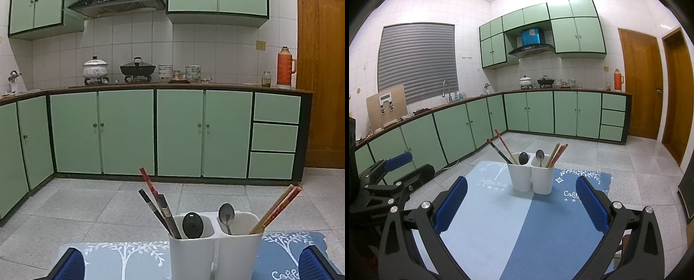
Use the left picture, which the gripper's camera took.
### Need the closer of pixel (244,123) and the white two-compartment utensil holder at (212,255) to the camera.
white two-compartment utensil holder at (212,255)

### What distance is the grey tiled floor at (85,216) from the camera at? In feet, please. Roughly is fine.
5

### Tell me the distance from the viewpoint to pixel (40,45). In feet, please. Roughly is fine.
8

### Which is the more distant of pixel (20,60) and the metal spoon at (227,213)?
pixel (20,60)

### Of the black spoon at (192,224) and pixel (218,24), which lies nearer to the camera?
black spoon at (192,224)

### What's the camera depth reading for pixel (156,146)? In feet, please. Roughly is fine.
7

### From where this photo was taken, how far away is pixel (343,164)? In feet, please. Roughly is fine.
8

